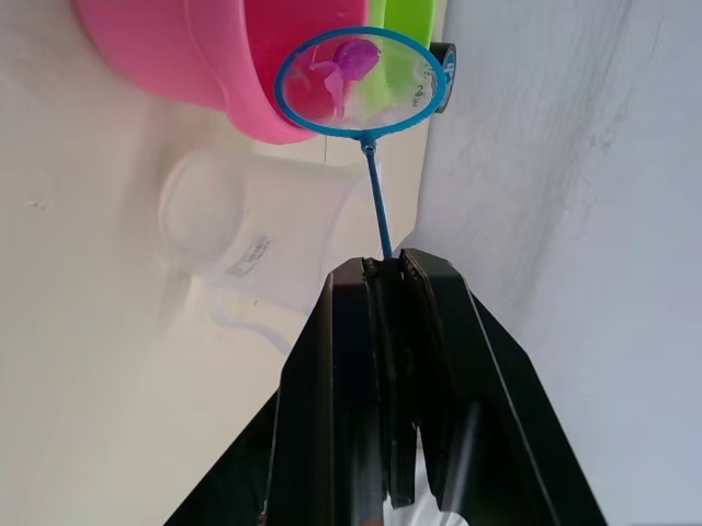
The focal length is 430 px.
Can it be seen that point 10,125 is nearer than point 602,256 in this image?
Yes

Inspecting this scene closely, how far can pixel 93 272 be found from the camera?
0.189m

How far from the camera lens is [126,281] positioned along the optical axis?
0.672 feet

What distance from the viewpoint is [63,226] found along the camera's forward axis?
0.558ft

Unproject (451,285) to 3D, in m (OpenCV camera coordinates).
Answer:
(0.016, 0.004, 0.071)

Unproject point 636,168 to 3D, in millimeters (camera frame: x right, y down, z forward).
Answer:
(402, -130, 599)

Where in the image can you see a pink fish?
[349,60]

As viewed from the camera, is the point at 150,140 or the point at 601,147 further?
the point at 601,147

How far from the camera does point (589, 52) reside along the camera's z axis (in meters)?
0.571

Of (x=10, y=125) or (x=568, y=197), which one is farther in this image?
(x=568, y=197)

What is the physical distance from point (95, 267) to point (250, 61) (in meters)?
0.118

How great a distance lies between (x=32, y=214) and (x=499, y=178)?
25.06 inches

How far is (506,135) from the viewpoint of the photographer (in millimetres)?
649

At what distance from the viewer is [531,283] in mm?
716

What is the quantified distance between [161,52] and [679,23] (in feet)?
2.141

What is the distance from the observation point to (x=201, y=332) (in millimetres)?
263

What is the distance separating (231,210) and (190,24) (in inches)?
3.97

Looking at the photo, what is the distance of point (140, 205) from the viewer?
0.658 ft
